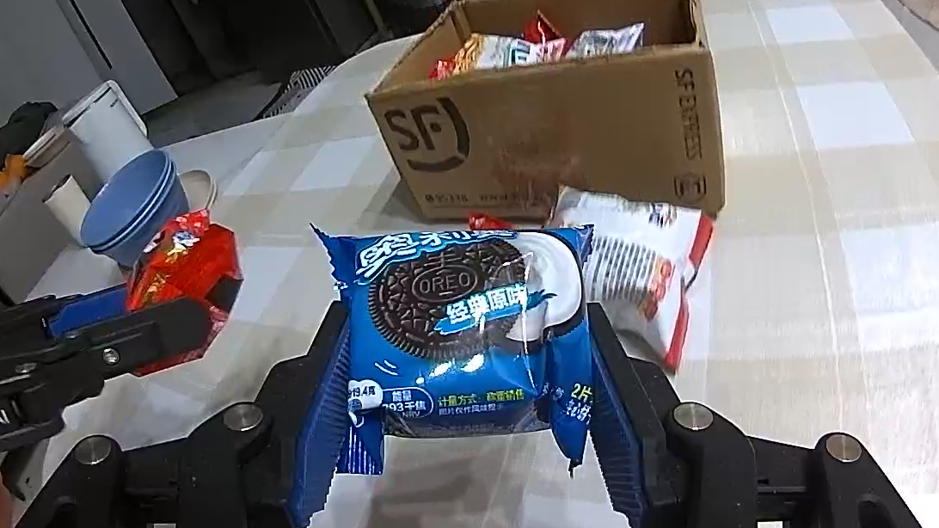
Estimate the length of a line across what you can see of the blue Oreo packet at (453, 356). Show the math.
Actual size ≈ 4.5 cm
Endpoints: (452, 230), (455, 436)
Size in pixels = sqrt((455 - 452)^2 + (436 - 230)^2) = 206 px
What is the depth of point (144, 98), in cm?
292.1
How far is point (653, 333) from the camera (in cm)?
21.5
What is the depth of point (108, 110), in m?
0.890
